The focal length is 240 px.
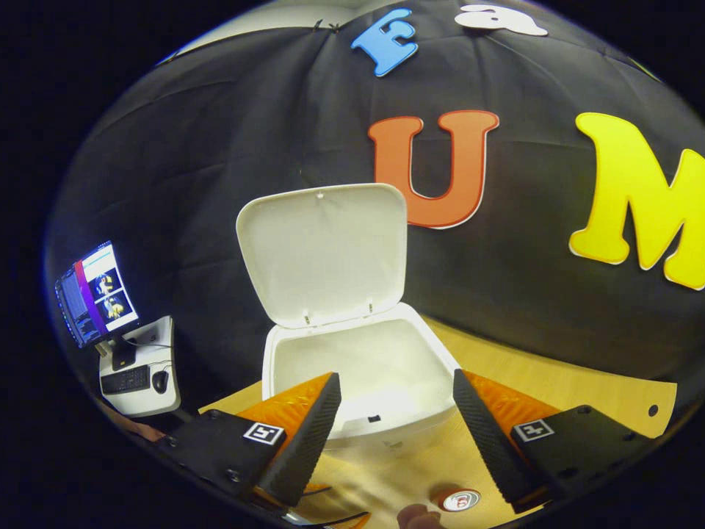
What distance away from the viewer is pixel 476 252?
43.3 centimetres

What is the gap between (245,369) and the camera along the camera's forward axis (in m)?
0.90

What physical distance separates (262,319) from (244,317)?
74mm

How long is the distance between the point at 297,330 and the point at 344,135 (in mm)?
606

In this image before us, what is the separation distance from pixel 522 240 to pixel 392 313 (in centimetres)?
28.6

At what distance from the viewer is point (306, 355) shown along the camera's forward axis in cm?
32.2

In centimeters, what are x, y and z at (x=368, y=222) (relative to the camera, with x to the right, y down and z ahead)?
(1.7, -5.3, 26.1)

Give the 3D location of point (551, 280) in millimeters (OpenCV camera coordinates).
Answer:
(364, 31, 319)

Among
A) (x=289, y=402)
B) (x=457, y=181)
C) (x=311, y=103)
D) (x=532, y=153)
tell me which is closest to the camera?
(x=289, y=402)

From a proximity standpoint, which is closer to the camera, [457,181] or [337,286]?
[337,286]

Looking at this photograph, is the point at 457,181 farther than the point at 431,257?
No

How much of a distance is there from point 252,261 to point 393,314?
19.9 cm

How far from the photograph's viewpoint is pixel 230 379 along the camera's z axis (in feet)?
2.78

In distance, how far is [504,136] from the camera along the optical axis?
0.31 metres

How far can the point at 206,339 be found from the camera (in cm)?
78.6

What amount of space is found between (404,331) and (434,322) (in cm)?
35.6

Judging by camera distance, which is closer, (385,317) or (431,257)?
(385,317)

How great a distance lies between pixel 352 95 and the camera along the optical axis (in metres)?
0.53

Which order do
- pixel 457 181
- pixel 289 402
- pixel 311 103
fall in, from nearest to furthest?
pixel 289 402 < pixel 457 181 < pixel 311 103

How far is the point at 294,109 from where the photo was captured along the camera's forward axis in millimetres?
637

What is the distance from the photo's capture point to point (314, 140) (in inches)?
26.54

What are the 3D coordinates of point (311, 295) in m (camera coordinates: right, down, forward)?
(-0.052, 0.043, 0.289)

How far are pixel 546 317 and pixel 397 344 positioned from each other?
326 mm
